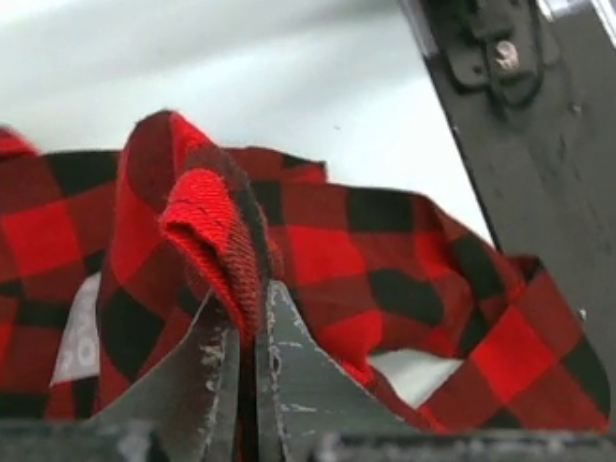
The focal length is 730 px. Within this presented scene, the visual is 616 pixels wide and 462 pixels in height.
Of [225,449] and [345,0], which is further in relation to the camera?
[345,0]

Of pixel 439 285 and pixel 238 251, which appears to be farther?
pixel 439 285

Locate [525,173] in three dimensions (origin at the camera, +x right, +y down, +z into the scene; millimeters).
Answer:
(133, -37, 457)

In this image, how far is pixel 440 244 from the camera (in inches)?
16.96

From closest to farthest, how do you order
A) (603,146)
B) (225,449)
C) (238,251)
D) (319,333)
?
(225,449), (238,251), (319,333), (603,146)

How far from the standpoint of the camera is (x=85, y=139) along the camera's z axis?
1.508ft

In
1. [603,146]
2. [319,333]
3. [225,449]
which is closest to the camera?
[225,449]

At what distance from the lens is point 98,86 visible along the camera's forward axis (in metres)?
0.472

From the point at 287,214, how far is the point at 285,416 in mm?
349

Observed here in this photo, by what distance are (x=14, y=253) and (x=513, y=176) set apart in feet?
1.010

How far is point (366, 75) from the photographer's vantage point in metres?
0.482

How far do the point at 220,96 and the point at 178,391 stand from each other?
0.403 metres

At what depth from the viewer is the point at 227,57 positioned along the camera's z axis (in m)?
0.483

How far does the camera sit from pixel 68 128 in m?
0.461

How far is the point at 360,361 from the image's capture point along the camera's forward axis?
367mm

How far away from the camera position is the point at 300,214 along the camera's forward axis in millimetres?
430

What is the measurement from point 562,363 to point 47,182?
12.32 inches

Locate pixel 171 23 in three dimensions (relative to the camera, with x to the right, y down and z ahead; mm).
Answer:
(-94, -143, 489)

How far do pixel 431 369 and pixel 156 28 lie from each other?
285mm

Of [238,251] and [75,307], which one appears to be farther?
[75,307]

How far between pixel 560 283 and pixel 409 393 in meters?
0.111

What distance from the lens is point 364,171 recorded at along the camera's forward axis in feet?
1.509

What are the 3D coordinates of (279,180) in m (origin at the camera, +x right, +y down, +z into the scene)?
(-0.017, -0.032, 0.437)
